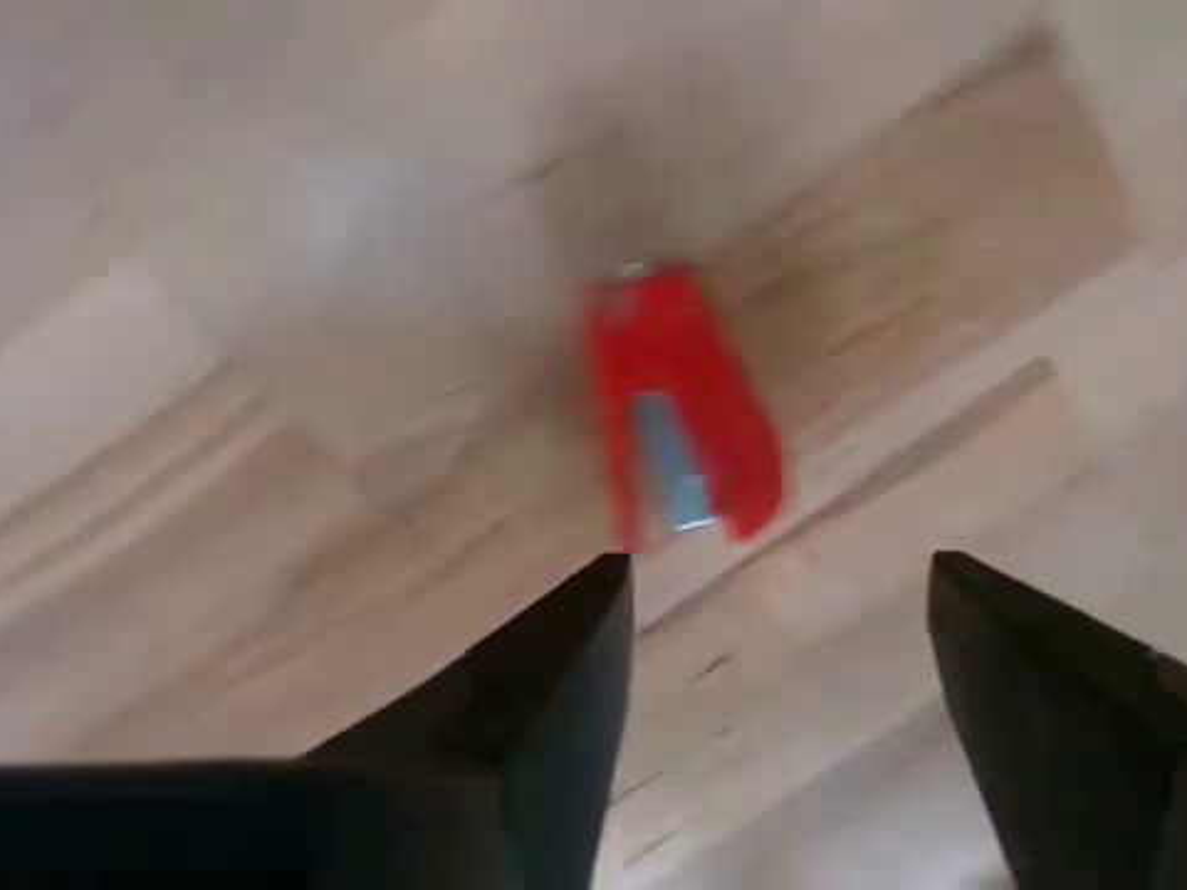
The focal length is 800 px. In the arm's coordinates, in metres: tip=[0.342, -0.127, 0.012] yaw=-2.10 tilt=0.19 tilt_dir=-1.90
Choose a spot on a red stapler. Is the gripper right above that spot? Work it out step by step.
Red stapler: pixel (678, 406)
Spot straight below the gripper: (755, 513)
Error right in the image ~ -0.015 m
Error up in the image ~ 0.024 m
Image right, in the arm's axes = (cos(yaw), sin(yaw)) = (cos(-2.10), sin(-2.10)) = (-0.505, -0.863)
Image up, in the arm's axes = (-sin(yaw), cos(yaw)) = (0.863, -0.505)
Move = error right * image right + error up * image up = -0.015 * (-0.505, -0.863) + 0.024 * (0.863, -0.505) = (0.028, 0.001) m
Target = tip + move = (0.342, -0.127) + (0.028, 0.001) = (0.370, -0.126) m
Length of the move = sqrt(0.028**2 + 0.001**2) = 0.028 m
Lined up (within 0.02 m)? 0.028 >= 0.02, so no
